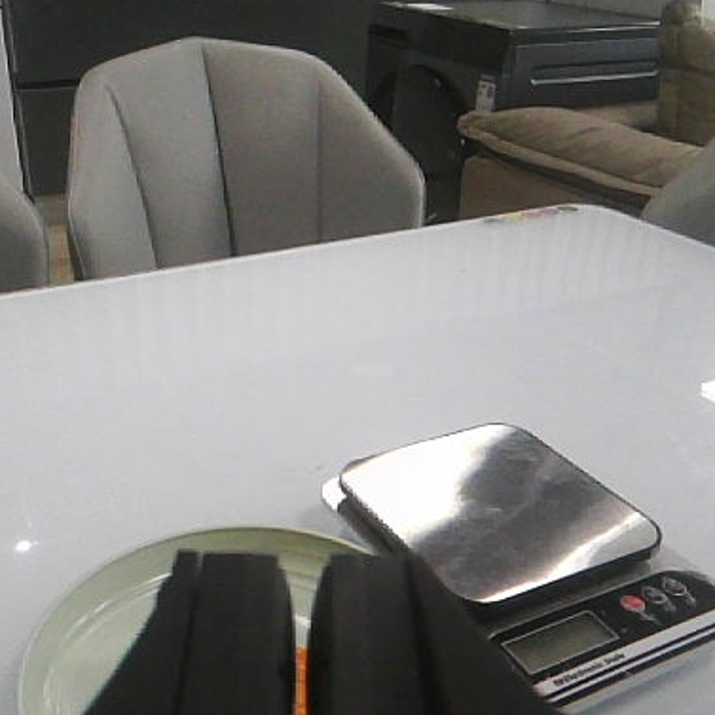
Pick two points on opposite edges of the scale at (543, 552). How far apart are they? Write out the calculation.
Physical span ≈ 19.3 cm
Edge pixels: (413, 444), (666, 670)
Span in the image = √((666 − 413)² + (670 − 444)²) = 339 px
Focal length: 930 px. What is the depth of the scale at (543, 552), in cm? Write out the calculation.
Depth = focal length × physical span / span in the image = 930 × 19.3 / 339 = 52.9 cm
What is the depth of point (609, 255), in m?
0.993
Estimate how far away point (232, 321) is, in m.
0.828
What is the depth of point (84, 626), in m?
0.458
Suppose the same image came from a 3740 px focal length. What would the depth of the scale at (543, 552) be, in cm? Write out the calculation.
Depth = focal length × physical span / span in the image = 3740 × 19.3 / 339 = 212.9 cm
